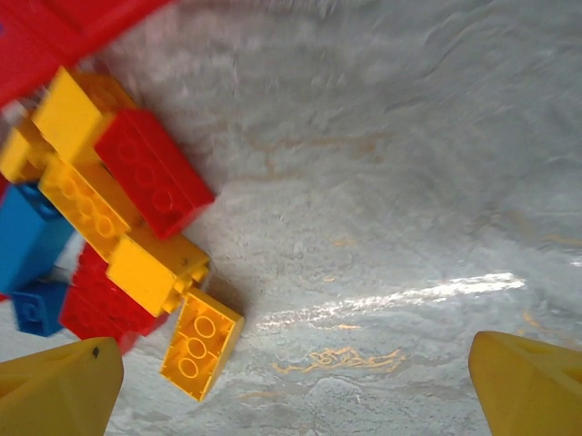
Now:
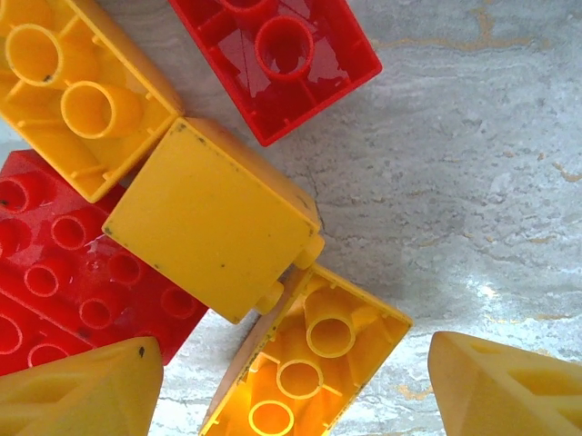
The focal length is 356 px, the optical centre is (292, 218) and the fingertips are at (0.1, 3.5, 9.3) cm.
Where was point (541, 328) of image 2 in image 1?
[344, 333]
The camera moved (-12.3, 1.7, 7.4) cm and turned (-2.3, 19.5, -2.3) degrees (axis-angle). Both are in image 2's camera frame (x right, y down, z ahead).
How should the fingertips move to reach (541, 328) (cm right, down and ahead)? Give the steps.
Same point in image 1: (344, 333)
Lens distortion: small
Without the rotation = (344, 333) rotated by (2.3, -19.5, 2.3) degrees = (217, 318)
Parallax in x = 217 - 541 = -324 px
Pixels from centre = 217 - 292 = -75 px
Depth = (focal length × move right - pixels from centre × move ahead) / parallax = (356 × (-12.3) - (-75) × 7.4) / (-324) = (-4378.8 - (-555)) / (-324) = -3823.8 / (-324) = 11.8 cm
Right of the camera ≈ 8.4 cm
Down from the camera ≈ 3.7 cm
From the fingertips = (right, down, depth) - fingertips = (8.4, 3.7, 11.8) - (0.1, 3.5, 9.3) = (8.3, 0.2, 2.5) cm
Between the fingers? no
